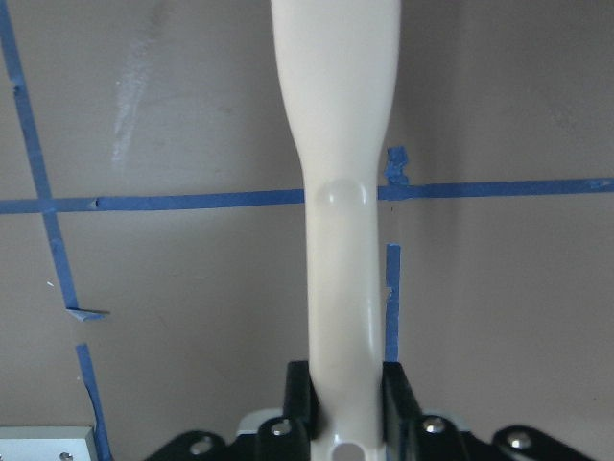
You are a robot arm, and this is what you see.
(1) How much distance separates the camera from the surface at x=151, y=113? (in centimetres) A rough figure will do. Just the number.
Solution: 26
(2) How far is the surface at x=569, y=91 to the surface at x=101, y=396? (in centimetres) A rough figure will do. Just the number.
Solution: 37
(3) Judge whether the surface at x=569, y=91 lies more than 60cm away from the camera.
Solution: No.
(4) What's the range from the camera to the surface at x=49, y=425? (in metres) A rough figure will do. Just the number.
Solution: 0.34
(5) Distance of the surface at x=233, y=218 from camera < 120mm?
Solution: No.
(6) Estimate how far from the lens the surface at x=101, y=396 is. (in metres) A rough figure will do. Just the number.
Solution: 0.33
